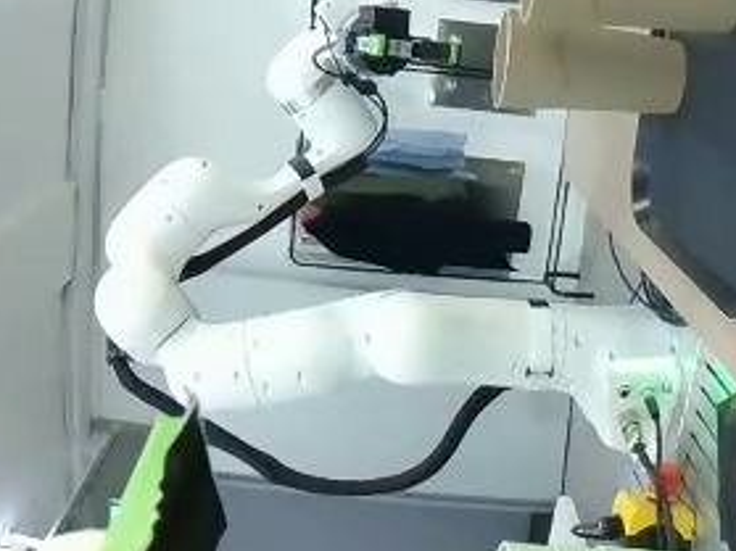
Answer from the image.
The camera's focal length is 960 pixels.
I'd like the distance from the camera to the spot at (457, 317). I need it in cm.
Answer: ~109.6 cm
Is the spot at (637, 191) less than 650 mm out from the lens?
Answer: nope
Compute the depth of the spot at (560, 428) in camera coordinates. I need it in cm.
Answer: ~464.9 cm
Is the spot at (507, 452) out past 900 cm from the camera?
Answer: nope
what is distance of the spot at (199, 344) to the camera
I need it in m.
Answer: ~1.125 m
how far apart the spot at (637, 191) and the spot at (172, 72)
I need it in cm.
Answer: ~378.6 cm
